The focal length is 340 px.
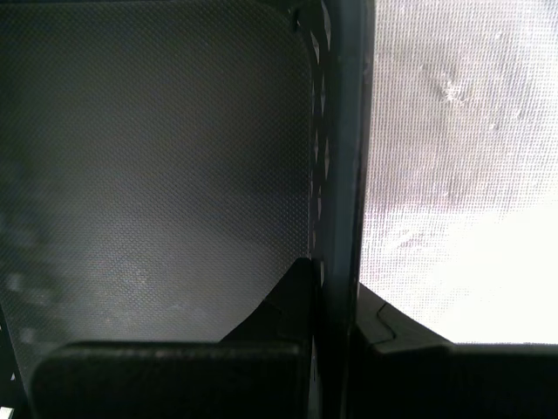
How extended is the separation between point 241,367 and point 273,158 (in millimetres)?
82

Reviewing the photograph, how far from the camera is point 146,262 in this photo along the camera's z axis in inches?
4.87

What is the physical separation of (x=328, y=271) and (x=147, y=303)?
0.085 metres

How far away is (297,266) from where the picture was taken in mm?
99

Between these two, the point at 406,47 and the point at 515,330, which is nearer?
the point at 406,47

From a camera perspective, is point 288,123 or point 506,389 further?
point 288,123

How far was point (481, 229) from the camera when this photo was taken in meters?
0.115

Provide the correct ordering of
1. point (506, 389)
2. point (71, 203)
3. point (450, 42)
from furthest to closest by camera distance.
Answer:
1. point (71, 203)
2. point (450, 42)
3. point (506, 389)

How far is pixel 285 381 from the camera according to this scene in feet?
0.118

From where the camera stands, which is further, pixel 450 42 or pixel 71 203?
pixel 71 203

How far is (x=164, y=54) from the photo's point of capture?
0.336 feet

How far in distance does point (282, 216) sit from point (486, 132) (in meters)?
0.070

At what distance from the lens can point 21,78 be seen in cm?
10.6

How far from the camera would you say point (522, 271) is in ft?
0.389

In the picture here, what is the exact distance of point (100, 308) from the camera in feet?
0.428

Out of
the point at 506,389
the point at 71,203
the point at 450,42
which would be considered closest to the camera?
the point at 506,389

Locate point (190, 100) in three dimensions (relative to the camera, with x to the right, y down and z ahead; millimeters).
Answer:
(-30, -35, 106)

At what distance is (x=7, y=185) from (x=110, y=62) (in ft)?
0.192

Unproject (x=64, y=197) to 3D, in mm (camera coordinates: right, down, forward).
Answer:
(-78, -5, 118)

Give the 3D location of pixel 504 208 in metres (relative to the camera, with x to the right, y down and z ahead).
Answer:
(0.073, -0.001, 0.112)

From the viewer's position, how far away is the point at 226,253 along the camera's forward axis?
0.397 ft

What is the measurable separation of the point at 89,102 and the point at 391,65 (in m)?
0.095

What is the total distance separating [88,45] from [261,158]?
6.3 centimetres
